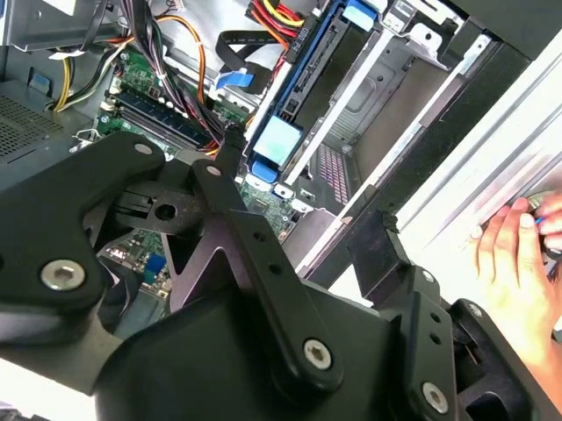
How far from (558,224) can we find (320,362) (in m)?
0.39

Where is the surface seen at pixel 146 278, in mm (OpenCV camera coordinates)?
(-169, 88, 440)

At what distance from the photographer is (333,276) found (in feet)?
0.80

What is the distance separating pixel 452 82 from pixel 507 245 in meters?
0.27

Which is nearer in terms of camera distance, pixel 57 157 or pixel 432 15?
pixel 432 15

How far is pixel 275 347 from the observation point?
0.06 metres

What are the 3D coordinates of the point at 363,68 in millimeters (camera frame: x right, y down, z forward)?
(47, -78, 194)

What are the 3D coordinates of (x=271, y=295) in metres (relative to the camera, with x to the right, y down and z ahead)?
(-0.002, 0.017, 0.070)

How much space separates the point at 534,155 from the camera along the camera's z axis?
0.36 m

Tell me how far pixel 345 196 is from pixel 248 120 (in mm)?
108

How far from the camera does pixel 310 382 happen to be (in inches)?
2.28

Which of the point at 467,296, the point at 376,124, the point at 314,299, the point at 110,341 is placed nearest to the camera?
the point at 110,341

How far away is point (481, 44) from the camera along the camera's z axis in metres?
0.17

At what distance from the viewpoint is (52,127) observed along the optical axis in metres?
0.34

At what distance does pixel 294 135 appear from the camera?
0.21m

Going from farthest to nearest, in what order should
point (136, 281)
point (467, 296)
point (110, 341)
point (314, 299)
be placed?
point (467, 296) → point (136, 281) → point (314, 299) → point (110, 341)

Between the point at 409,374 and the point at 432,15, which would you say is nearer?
the point at 409,374

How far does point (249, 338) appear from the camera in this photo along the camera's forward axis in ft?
0.22

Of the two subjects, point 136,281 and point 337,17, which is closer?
point 337,17

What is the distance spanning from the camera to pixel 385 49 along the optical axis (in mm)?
323

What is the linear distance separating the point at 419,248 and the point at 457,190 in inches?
3.40

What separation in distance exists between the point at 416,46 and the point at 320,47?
6.3 cm

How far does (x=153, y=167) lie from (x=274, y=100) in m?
0.14
